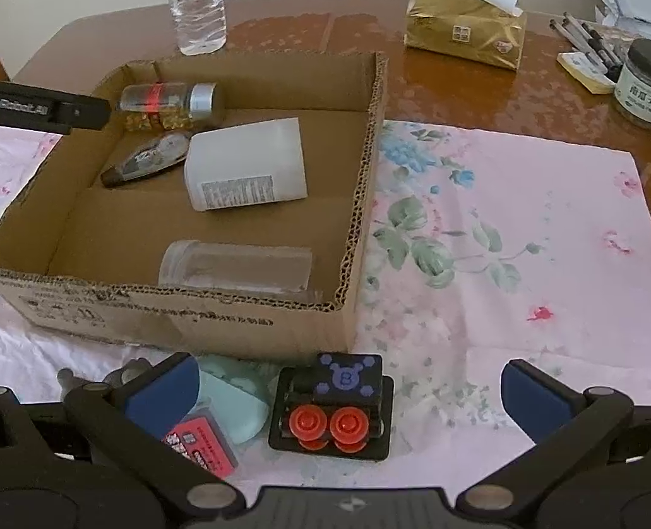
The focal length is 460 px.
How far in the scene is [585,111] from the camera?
16.66 inches

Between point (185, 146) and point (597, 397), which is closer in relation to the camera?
point (597, 397)

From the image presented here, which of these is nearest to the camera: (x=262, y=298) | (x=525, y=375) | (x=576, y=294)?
(x=525, y=375)

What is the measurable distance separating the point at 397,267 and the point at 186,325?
5.96 inches

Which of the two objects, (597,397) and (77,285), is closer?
(597,397)

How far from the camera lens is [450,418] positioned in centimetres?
26.4

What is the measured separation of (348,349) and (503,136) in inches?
10.33

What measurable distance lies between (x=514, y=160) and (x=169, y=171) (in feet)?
0.98

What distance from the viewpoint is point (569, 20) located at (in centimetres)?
52.6

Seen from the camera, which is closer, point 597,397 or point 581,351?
point 597,397

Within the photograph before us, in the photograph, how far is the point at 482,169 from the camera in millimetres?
377

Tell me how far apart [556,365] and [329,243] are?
173 millimetres

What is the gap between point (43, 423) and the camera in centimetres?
7.8

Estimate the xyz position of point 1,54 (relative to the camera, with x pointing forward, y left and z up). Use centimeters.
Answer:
(144.5, 134.2, 83.9)

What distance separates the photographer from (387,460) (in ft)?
0.83

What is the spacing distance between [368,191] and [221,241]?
116 mm

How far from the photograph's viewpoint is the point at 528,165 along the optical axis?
0.38 metres

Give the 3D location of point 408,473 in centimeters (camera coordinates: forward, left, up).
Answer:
(24.8, -4.6, -12.0)

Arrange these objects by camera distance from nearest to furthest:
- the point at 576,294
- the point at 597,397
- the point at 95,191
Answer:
the point at 597,397 → the point at 576,294 → the point at 95,191

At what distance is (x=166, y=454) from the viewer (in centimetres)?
6.8

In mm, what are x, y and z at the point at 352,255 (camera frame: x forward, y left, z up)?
(243, -14, 5)

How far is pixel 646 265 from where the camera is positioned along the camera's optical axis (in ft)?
1.01

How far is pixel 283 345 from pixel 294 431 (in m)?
0.05
